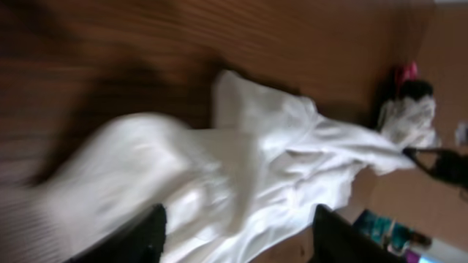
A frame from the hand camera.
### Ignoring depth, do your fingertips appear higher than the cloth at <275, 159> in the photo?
No.

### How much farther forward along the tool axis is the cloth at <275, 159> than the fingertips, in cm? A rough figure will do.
Projected onto the approach axis, the distance from the fingertips to the cloth at <275, 159> comes to 17 cm.

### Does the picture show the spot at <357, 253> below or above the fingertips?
In the picture, the spot at <357, 253> is below the fingertips.

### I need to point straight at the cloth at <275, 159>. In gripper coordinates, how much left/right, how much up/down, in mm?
The alignment correction needed for the cloth at <275, 159> in gripper coordinates is 47 mm right and 81 mm down.

